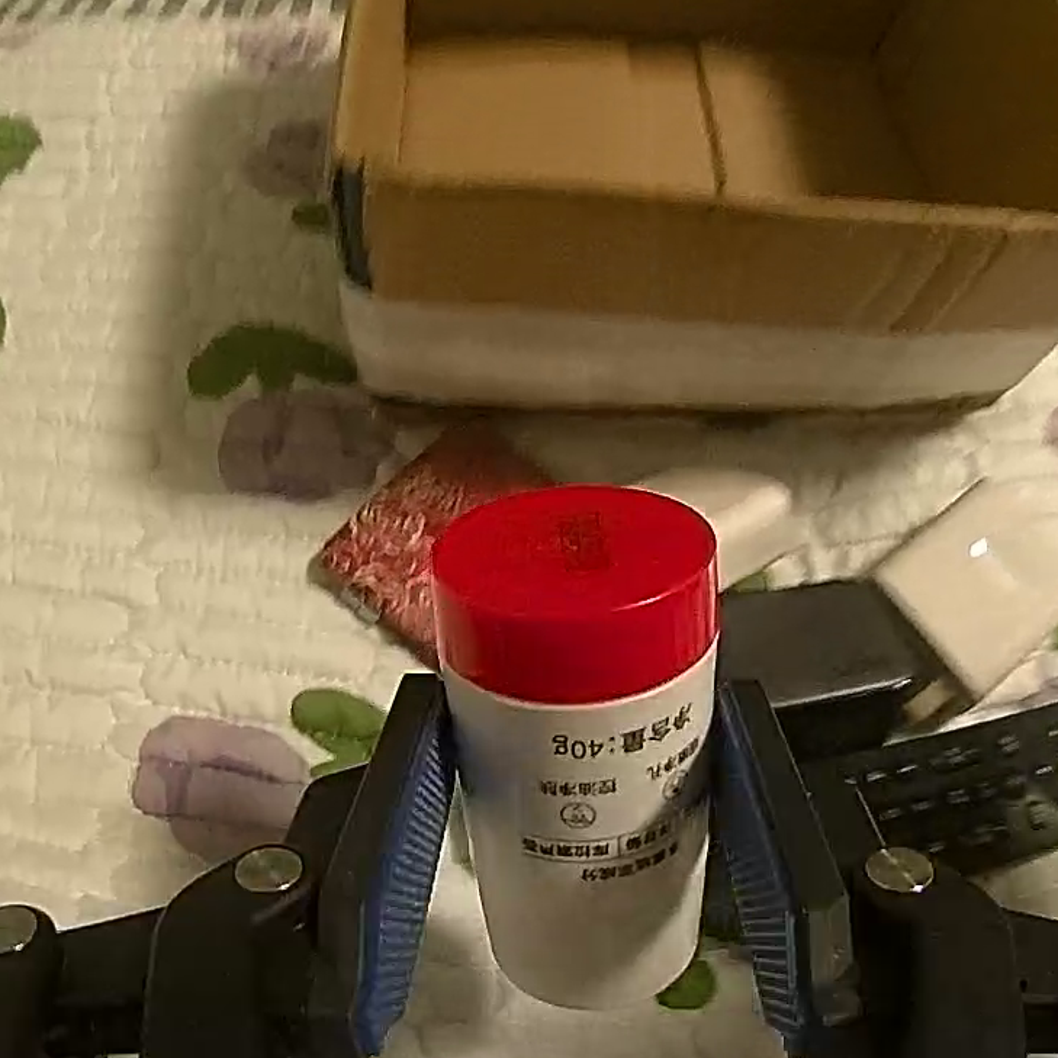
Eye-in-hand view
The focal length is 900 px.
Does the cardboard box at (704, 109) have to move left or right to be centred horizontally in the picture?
Left.
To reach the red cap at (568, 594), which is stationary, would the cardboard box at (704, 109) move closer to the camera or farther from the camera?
Closer.
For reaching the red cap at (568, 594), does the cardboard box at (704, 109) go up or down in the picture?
Down.
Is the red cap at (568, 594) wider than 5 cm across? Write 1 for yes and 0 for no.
0
